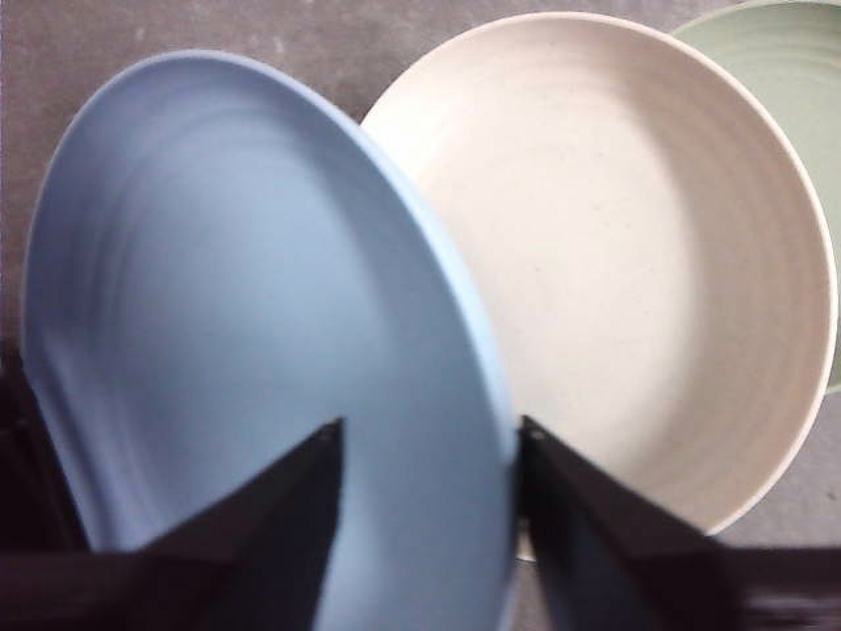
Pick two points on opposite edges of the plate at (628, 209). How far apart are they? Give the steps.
Actual size ~ 12.3 cm
Opposite edges: (498, 331), (802, 167)
Apparent size = sqrt((802 - 498)**2 + (331 - 167)**2) = 345 px
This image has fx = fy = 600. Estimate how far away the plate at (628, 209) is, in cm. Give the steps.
Distance = focal length * actual size / apparent size = 600 * 12.3 / 345 = 21.4 cm
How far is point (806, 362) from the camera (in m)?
0.177
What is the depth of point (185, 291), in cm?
19.2
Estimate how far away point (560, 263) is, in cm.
23.8
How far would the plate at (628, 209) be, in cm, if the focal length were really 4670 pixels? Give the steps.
Distance = focal length * actual size / apparent size = 4670 * 12.3 / 345 = 166.5 cm
